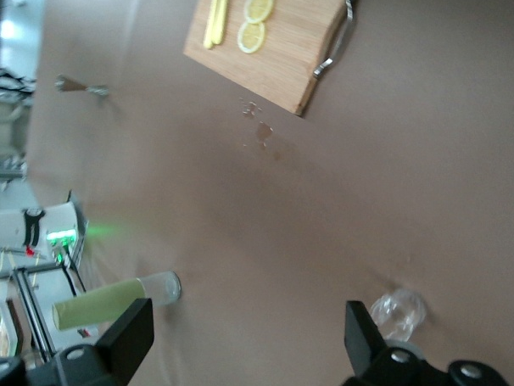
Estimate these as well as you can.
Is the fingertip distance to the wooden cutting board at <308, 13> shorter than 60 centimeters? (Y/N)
Y.
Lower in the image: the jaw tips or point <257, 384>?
Point <257, 384>.
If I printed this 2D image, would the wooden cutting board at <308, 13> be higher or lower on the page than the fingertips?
Higher.
